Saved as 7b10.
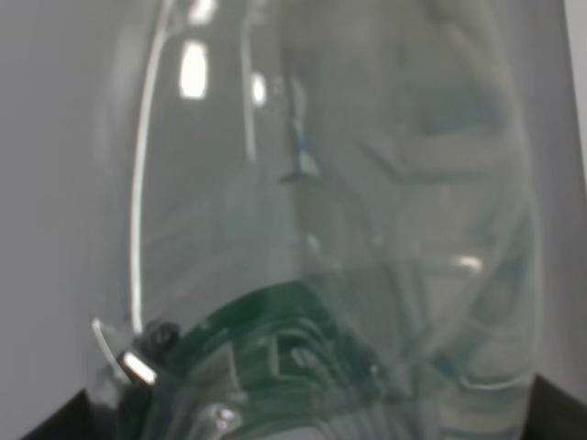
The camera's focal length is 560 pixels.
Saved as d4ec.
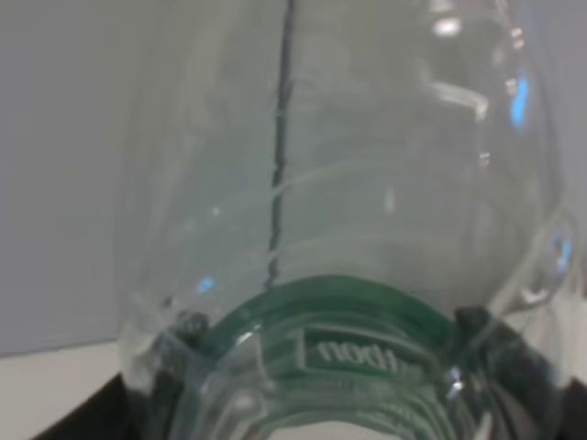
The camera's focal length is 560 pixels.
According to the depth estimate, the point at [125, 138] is twenty-five centimetres from the camera.
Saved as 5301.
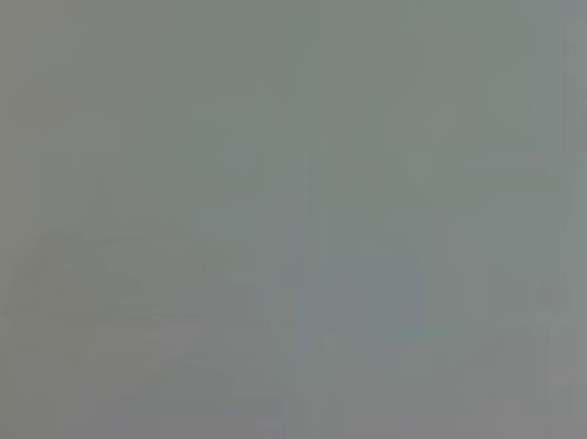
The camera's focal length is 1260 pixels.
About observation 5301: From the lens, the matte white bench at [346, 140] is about thirty-five centimetres away.
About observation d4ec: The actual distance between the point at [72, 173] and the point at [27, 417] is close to ten centimetres.
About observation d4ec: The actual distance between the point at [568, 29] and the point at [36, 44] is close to twenty-six centimetres.
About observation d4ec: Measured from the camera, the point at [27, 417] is twenty-two centimetres away.
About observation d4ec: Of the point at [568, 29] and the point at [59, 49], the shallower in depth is the point at [59, 49].
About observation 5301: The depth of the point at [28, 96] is thirty-six centimetres.
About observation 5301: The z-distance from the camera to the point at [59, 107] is thirty-six centimetres.
